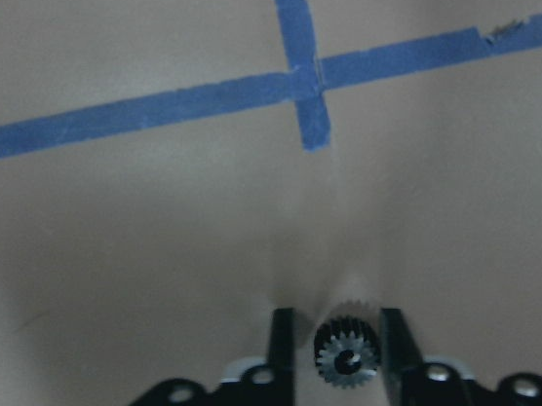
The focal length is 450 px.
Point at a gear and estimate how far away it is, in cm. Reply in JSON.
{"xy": [345, 342], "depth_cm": 15.1}
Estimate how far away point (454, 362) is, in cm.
16.3
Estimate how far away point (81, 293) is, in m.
0.15
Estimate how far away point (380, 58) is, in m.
0.14
